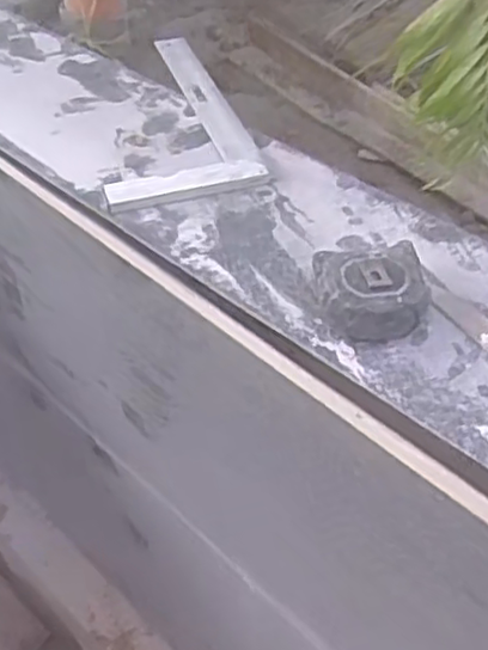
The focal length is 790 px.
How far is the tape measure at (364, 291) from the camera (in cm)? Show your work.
Edges: (314, 291), (430, 291)
True size ≈ 9.0 cm
Apparent size = 430 - 314 = 116 px
Depth = focal length × true size / apparent size = 790 × 9.0 / 116 = 61.3 cm
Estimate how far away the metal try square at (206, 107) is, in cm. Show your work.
Edges: (182, 37), (182, 200)
True size ≈ 18.3 cm
Apparent size = 200 - 37 = 163 px
Depth = focal length × true size / apparent size = 790 × 18.3 / 163 = 88.7 cm
